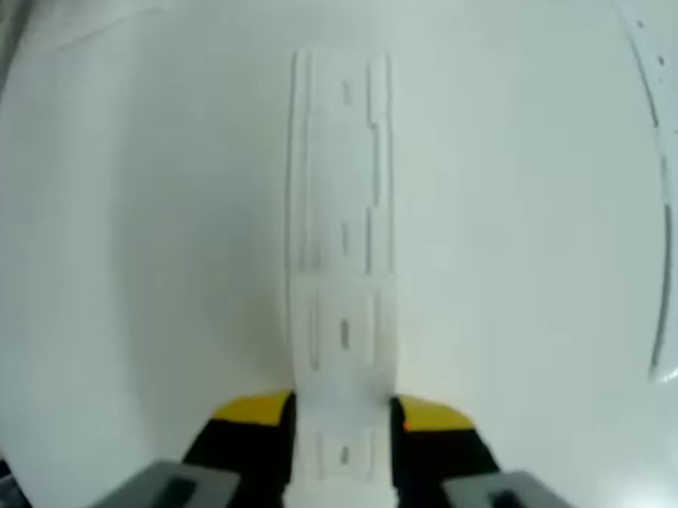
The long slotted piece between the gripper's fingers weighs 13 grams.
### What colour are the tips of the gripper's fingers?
The tips are yellow and black.

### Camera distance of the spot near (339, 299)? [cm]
roughly 12.3 cm

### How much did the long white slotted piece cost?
The photo doesn't show what it cost, so I can't tell.

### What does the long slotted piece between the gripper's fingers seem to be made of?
It seems to be made of plastic.

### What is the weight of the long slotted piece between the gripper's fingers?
13 grams

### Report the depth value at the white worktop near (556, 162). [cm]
roughly 12.1 cm

